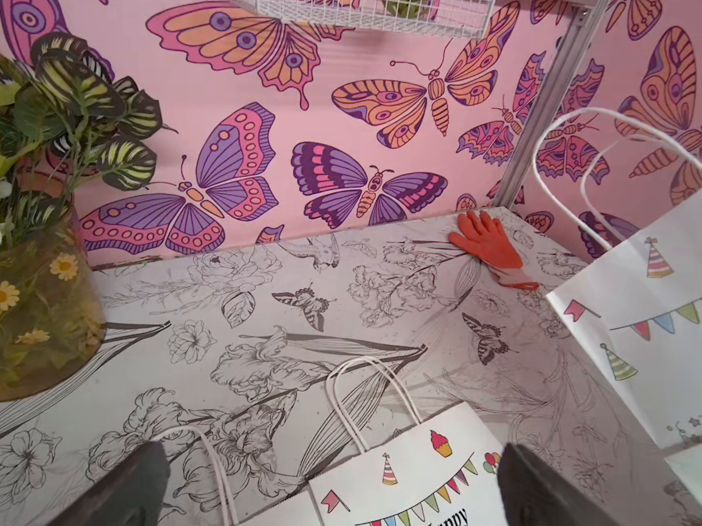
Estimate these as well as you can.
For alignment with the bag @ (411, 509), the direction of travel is right.
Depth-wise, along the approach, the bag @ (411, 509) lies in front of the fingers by 12.4 cm.
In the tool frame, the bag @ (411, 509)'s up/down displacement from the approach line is 23.7 cm down.
